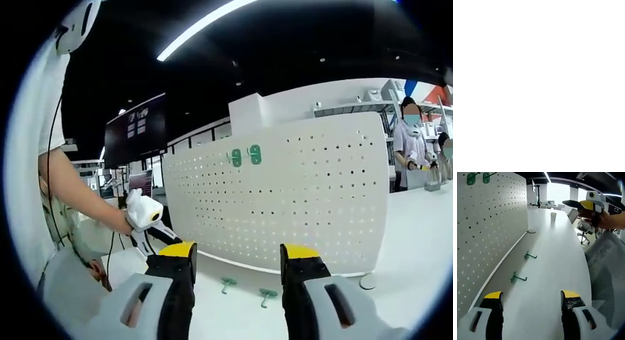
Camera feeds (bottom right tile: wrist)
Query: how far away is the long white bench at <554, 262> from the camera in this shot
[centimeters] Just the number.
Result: 28.1
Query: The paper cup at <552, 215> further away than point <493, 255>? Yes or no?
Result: yes
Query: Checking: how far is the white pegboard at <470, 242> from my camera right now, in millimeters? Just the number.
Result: 114
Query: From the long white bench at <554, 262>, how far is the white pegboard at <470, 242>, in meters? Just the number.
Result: 0.281
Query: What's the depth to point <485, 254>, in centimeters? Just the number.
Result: 17.2
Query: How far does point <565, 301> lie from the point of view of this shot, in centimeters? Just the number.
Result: 7.9
